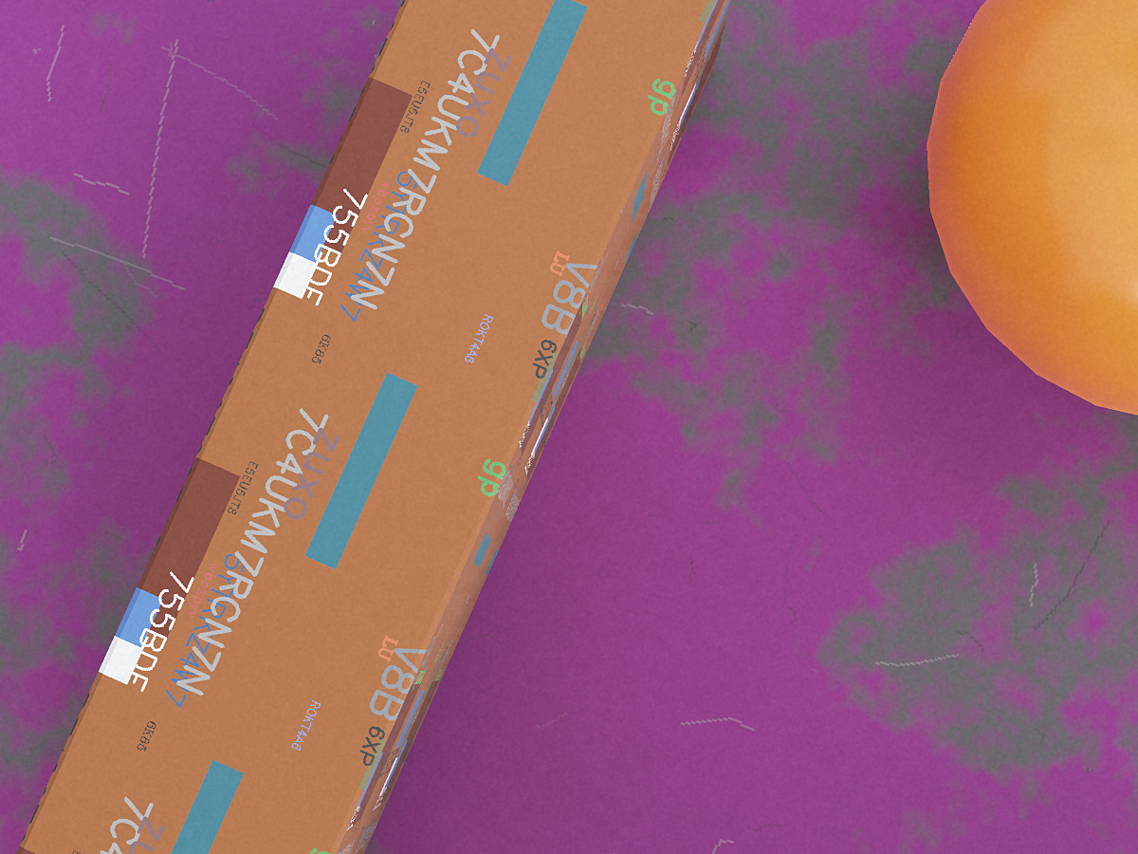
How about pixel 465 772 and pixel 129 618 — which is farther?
pixel 465 772

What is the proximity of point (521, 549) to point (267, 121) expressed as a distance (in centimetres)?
8.4

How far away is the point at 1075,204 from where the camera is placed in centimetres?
39.7

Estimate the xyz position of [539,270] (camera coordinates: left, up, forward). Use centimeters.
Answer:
(0.4, 2.1, 37.4)

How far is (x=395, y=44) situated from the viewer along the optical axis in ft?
1.237

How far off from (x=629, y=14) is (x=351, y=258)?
5.0 cm

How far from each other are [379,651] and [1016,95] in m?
0.124

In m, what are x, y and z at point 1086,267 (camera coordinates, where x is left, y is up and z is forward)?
(-0.075, 0.023, 0.400)

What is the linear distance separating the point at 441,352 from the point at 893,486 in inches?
4.50

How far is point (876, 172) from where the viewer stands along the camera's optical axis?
46.5 centimetres

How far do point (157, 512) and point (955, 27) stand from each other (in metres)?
0.157

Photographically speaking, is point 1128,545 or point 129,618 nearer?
point 129,618

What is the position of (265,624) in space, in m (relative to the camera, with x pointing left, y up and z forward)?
(0.041, -0.026, 0.370)

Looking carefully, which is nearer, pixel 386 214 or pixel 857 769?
pixel 386 214

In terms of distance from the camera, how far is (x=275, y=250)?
1.522ft

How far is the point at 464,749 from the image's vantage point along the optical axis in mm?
457

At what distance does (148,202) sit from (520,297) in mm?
113

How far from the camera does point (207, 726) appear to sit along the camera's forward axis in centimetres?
36.9

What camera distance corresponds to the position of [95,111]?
1.528 feet

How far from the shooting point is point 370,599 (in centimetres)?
37.1

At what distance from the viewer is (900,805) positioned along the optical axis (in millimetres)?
456
